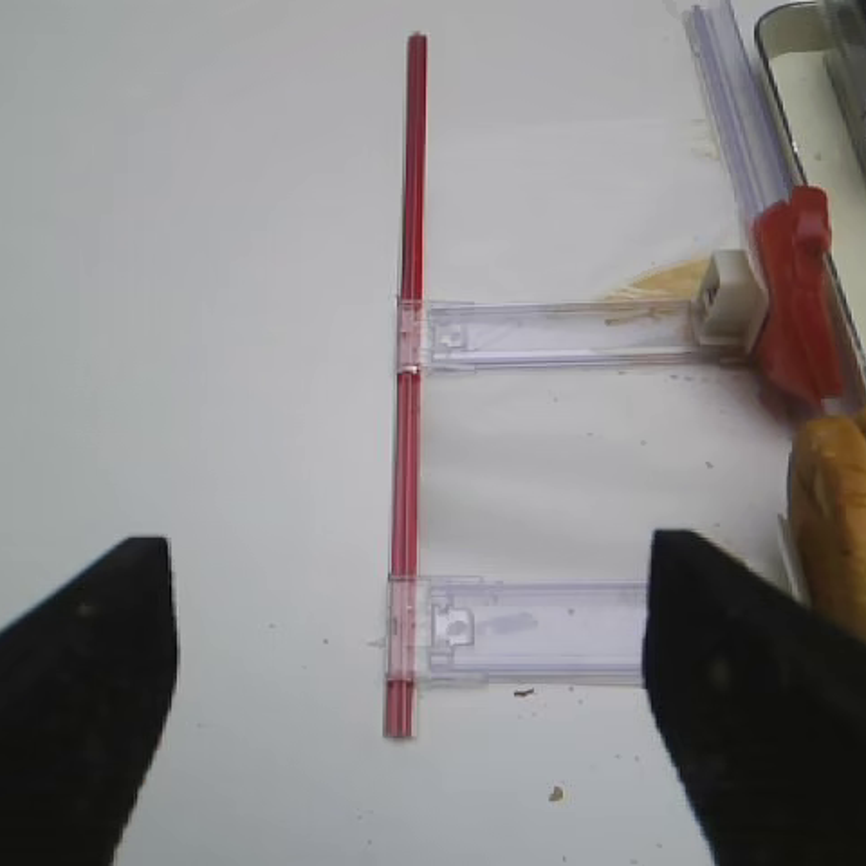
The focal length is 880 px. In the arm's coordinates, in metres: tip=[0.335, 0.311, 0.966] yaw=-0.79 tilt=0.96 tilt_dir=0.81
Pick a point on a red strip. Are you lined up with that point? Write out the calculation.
Red strip: at (405, 531)
Going straight down, the gripper lands at: (429, 824)
Error right in the picture ≈ -0.007 m
Error up in the picture ≈ 0.105 m
Picture right, in the arm's axes = (cos(yaw), sin(yaw)) = (cos(-0.79), sin(-0.79)) = (0.704, -0.710)
Picture up, in the arm's axes = (-sin(yaw), cos(yaw)) = (0.710, 0.704)
Move = error right · picture right + error up · picture up = -0.007 · (0.704, -0.710) + 0.105 · (0.710, 0.704) = (0.070, 0.079) m
New position = tip + move = (0.335, 0.311) + (0.070, 0.079) = (0.405, 0.390) m
Length of the move = √(0.070² + 0.079²) = 0.106 m
Lined up (within 0.02 m)? 0.106 ≥ 0.02, so no
